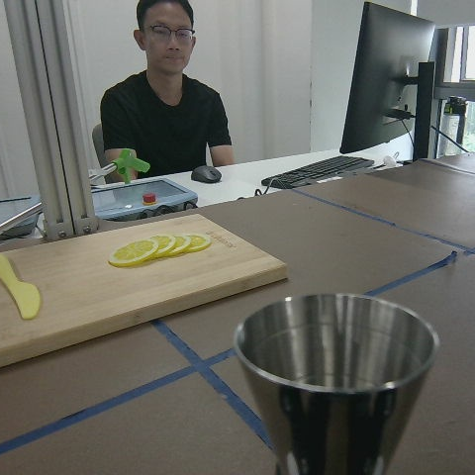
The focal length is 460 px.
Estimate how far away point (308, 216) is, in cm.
74.9
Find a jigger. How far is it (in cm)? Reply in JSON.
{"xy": [335, 363], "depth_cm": 13.0}
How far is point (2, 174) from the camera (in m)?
2.239
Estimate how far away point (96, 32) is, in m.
2.314
